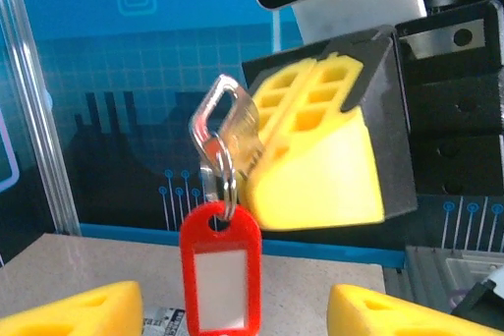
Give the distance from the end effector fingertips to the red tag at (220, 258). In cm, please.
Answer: 1.2
